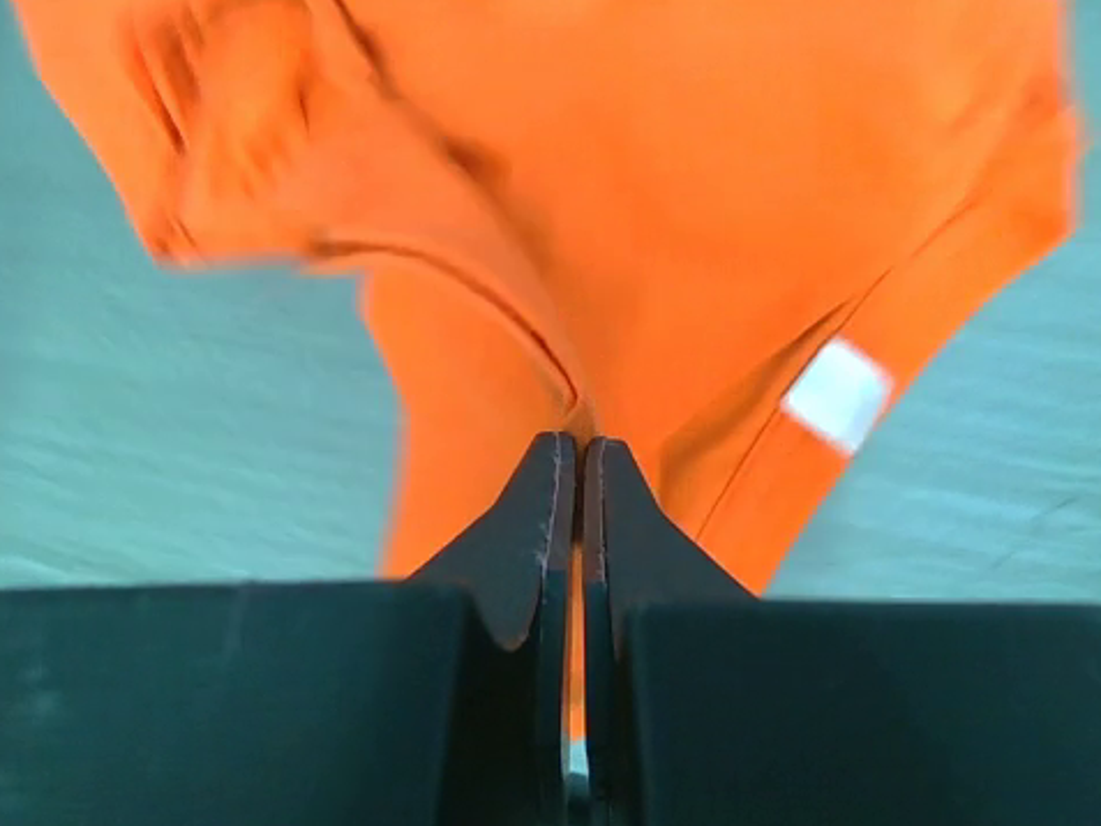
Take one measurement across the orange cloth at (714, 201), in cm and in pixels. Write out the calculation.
True size: about 31.8 cm
Opposite edges: (111, 175), (1071, 217)
Apparent size = sqrt((1071 - 111)^2 + (217 - 175)^2) = 961 px
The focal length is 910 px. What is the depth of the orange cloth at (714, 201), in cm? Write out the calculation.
Depth = focal length * true size / apparent size = 910 * 31.8 / 961 = 30.1 cm
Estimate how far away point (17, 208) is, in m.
0.331
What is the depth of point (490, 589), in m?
0.083
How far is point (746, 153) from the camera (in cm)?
28.8
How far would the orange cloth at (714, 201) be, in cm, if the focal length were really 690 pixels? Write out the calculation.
Depth = focal length * true size / apparent size = 690 * 31.8 / 961 = 22.8 cm
